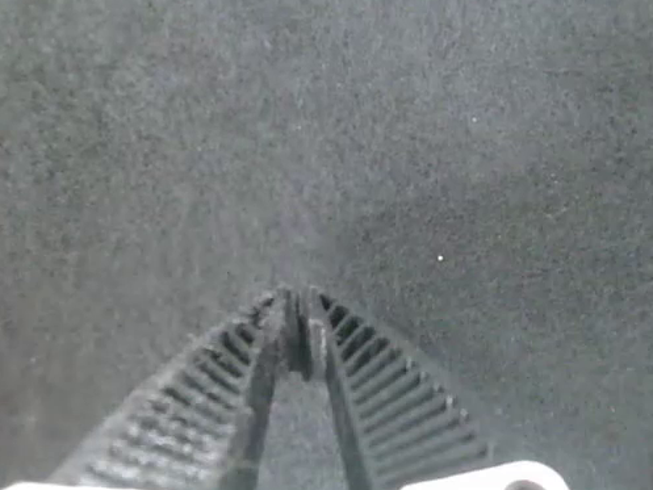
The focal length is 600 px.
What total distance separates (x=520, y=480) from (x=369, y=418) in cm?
2.4

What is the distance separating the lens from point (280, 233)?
144 mm

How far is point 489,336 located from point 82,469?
3.61 inches

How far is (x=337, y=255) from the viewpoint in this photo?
0.143 meters

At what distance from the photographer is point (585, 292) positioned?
13.6cm

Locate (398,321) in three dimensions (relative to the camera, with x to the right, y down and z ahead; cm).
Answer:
(1.7, 1.8, 14.2)

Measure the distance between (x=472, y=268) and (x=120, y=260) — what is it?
0.085 m

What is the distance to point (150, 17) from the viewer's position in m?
0.144

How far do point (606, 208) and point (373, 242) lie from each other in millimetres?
54

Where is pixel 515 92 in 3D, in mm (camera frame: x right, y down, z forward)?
(44, -35, 137)

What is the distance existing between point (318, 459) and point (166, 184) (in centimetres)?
7.6

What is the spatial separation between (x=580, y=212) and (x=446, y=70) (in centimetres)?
4.5

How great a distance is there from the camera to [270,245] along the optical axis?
145 millimetres

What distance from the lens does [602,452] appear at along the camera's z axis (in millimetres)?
139

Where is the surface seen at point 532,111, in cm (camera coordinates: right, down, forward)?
(4.8, -3.1, 13.7)

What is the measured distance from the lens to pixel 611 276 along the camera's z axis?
0.135 meters

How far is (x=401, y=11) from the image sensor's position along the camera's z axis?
0.138 m

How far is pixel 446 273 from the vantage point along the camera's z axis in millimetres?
141
